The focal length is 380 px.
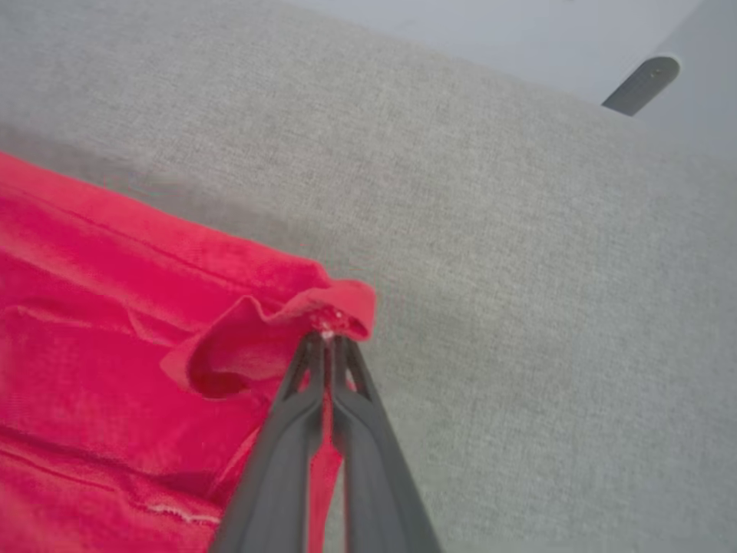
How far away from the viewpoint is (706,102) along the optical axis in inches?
18.85

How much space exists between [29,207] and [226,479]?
15.9 centimetres

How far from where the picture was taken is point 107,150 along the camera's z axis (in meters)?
0.20

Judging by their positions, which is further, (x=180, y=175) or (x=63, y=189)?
(x=180, y=175)

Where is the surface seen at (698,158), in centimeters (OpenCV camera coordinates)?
(23.3, -8.3, 28.8)

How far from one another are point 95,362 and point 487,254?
0.693 feet

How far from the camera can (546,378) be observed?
213mm

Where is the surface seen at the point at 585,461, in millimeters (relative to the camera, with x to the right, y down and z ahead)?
(110, 95, 206)

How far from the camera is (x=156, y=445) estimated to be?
163mm

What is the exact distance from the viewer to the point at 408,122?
243 millimetres

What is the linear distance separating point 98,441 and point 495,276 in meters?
0.22

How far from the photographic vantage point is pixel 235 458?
0.539ft

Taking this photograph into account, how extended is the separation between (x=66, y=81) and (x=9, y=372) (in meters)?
0.17

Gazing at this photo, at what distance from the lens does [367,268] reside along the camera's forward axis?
20.7cm

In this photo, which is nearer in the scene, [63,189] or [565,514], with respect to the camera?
[63,189]

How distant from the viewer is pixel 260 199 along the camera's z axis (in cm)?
20.5

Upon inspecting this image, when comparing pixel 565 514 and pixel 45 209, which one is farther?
pixel 565 514

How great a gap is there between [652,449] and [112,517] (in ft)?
0.88

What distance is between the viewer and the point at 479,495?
0.628 feet

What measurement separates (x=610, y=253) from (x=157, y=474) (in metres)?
0.27

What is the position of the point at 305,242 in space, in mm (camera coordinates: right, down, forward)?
(-35, -18, 204)
